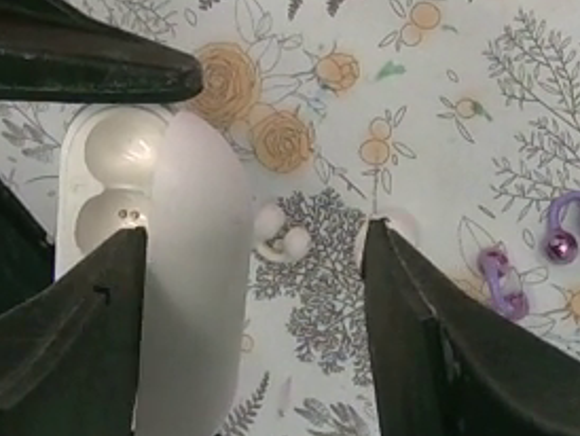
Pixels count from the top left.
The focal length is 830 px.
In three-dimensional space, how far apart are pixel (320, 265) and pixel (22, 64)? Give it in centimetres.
24.0 centimetres.

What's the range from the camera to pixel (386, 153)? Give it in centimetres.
35.1 centimetres.

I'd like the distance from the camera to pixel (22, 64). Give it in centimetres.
13.4 centimetres.

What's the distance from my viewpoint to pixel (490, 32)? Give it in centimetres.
33.6 centimetres.

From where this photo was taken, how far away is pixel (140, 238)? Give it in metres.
0.139 metres.

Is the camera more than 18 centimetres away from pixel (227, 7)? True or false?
True.

